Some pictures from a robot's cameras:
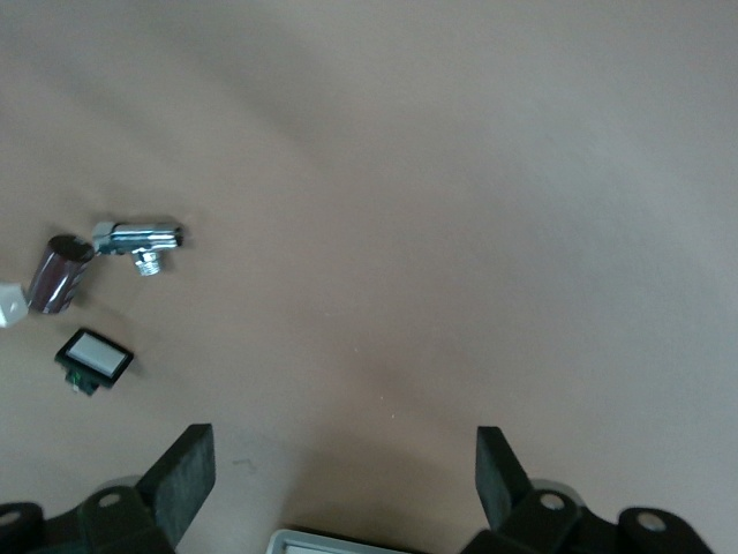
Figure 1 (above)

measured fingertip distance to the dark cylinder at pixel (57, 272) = 28.2 cm
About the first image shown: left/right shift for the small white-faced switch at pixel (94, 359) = left by 22.2 cm
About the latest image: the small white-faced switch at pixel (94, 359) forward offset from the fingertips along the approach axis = 20.4 cm
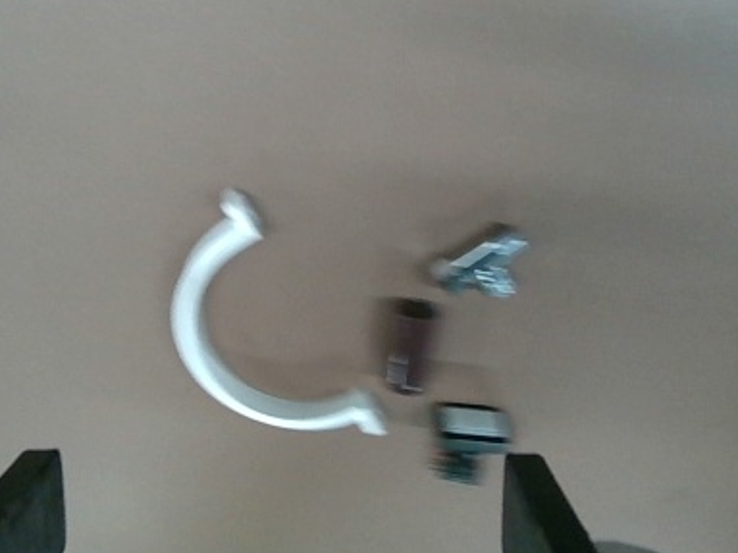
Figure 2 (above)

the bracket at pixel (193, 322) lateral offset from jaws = left by 8.3 cm
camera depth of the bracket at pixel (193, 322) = 51.0 cm
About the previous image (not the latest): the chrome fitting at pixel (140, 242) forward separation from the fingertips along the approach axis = 15.7 cm
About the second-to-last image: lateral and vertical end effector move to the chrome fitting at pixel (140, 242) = left by 15.3 cm and up by 7.7 cm
